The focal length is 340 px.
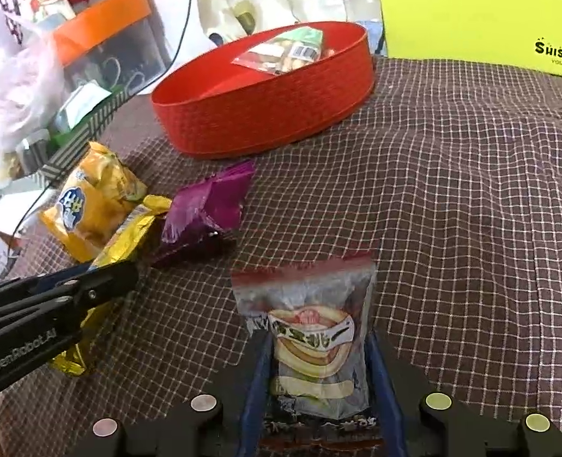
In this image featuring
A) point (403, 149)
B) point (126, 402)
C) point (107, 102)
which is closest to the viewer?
point (126, 402)

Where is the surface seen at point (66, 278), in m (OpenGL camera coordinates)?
(-0.128, -0.027, -0.167)

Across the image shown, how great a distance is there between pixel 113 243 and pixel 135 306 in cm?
4.3

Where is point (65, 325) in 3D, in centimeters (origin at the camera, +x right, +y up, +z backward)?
(-9.1, -3.8, -11.4)

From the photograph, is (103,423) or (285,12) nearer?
(103,423)

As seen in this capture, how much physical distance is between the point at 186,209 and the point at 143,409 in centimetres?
11.4

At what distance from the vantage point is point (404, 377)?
0.271 feet

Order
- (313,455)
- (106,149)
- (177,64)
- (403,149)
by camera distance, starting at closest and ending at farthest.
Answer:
(313,455)
(403,149)
(106,149)
(177,64)

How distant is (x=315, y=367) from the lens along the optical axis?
0.104 metres

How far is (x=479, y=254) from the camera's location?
0.142 m

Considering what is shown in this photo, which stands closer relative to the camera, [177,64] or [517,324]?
[517,324]

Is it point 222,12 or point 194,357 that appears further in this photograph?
point 222,12

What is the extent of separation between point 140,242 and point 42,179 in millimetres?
353

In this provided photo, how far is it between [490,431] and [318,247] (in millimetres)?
129

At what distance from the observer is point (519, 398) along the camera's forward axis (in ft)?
0.308

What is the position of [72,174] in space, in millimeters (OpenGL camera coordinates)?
(-174, 47, -237)

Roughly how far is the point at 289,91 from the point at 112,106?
0.401m

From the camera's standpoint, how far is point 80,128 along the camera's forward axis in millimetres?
451

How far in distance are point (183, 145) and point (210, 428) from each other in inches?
9.43

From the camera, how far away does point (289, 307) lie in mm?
111

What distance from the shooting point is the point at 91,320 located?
0.557ft

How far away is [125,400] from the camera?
0.494ft

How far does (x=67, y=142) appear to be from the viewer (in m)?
0.439
